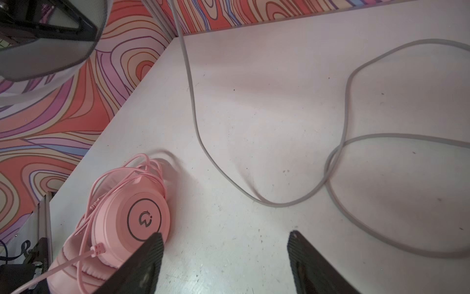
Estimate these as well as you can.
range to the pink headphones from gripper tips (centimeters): 17.2
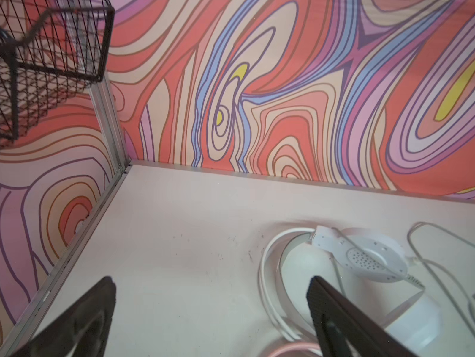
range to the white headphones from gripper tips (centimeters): 34.1
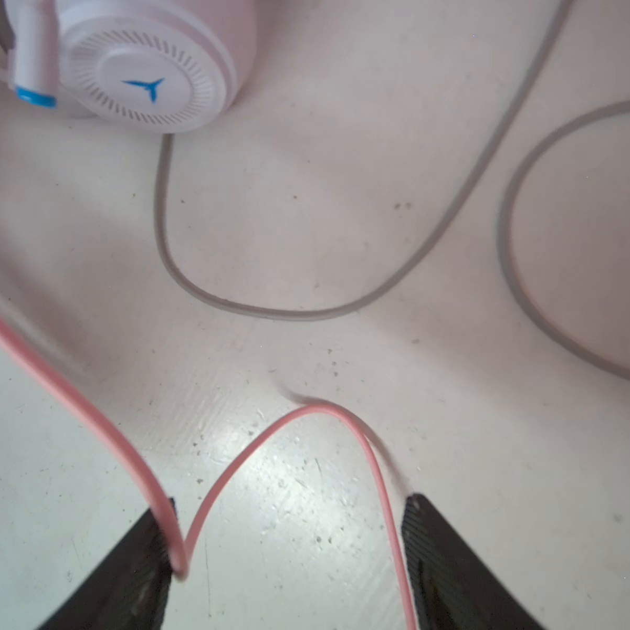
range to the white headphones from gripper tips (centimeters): 16.6
